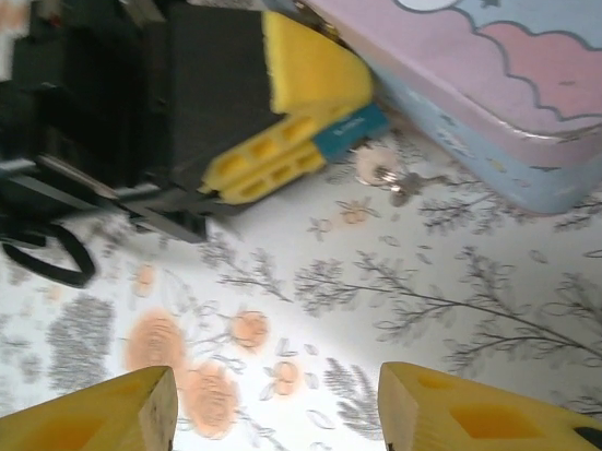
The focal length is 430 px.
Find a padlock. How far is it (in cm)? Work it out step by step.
Location: (353, 130)
Opposite edges: (320, 151), (382, 113)
Span in pixels = √((382 − 320)² + (151 − 113)²) = 73 px
Actual span ≈ 2.4 cm
Depth = focal length × actual span ÷ span in pixels = 430 × 2.4 ÷ 73 = 14.1 cm
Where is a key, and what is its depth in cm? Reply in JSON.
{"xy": [388, 173], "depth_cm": 17.7}
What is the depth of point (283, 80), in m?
0.12
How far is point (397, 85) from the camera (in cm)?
13.6
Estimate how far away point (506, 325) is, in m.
0.14
